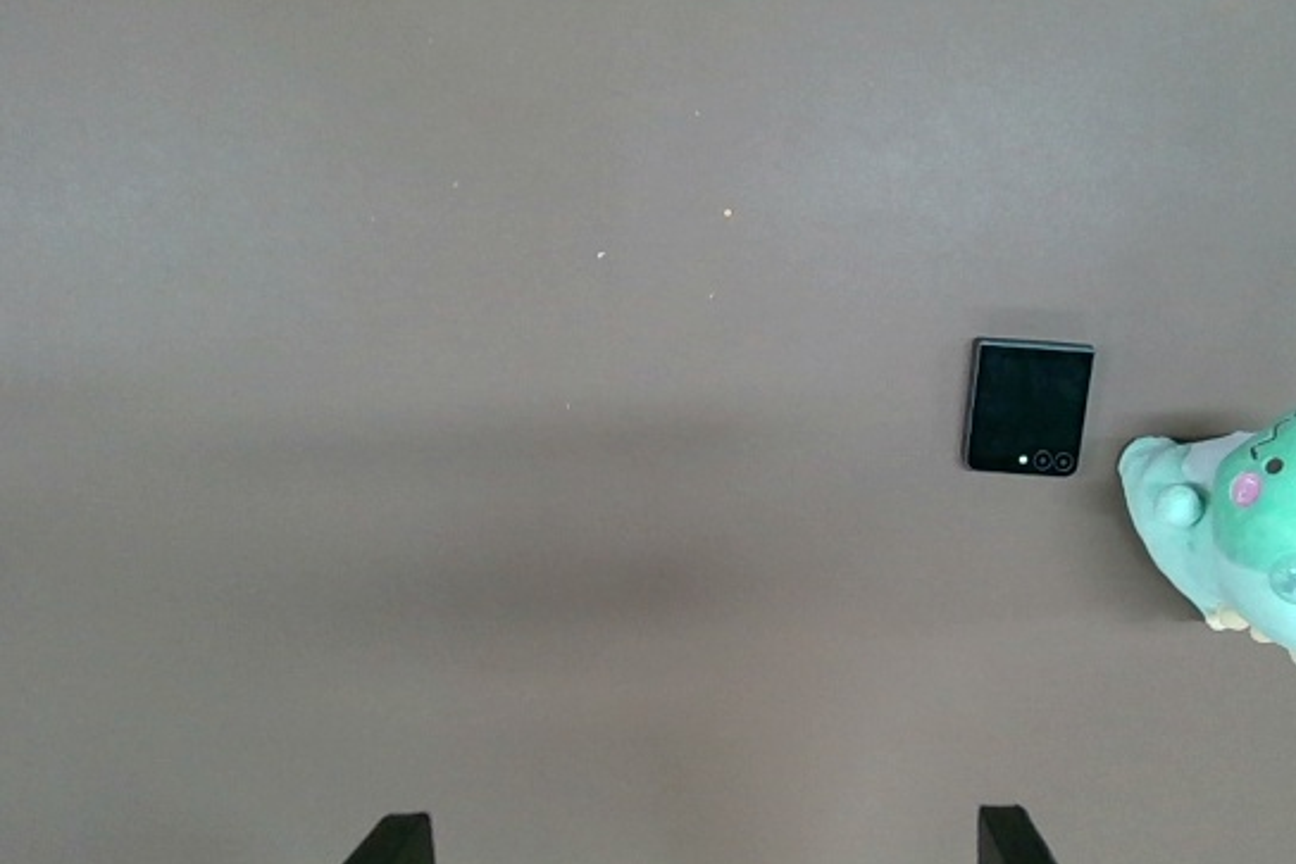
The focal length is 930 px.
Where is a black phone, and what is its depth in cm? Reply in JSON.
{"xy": [1030, 386], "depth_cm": 57.0}
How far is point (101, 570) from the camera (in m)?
0.63
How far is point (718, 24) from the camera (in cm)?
53.9
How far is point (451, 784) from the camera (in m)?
0.66
